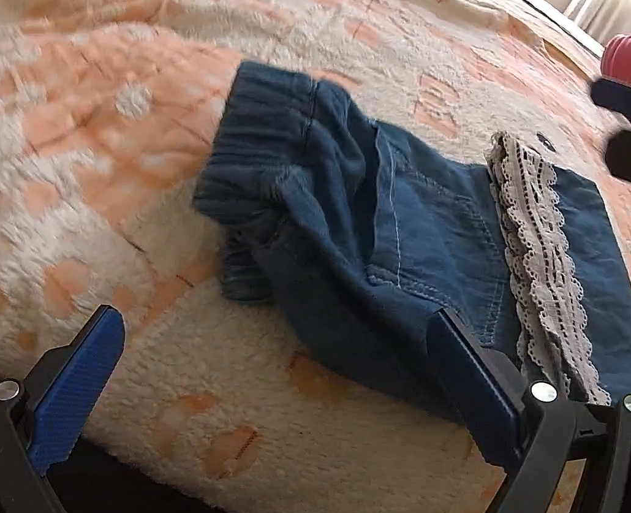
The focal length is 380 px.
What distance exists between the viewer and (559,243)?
8.79 inches

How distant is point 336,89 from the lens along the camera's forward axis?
163 millimetres

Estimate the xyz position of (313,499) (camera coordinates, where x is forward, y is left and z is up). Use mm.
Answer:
(136, -2, -103)

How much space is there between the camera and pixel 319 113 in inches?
5.94

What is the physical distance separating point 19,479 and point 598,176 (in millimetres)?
585

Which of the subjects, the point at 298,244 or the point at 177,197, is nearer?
the point at 298,244

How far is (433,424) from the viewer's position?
157mm

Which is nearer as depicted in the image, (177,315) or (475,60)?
(177,315)

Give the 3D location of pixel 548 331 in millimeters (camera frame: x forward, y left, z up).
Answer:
(172, -126, -44)

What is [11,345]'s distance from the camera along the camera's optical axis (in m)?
0.106

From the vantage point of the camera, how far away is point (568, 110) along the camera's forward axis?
18.69 inches

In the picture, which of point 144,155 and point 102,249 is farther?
point 144,155

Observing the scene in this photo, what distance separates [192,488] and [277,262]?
0.325 ft

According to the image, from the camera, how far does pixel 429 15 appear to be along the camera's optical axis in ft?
1.466

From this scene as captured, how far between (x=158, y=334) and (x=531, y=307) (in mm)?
192

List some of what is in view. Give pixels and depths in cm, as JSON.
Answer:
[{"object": "orange-and-white blanket", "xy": [95, 80], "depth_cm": 18.0}]

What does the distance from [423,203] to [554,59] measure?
700mm

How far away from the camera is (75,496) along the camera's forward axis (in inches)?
3.96
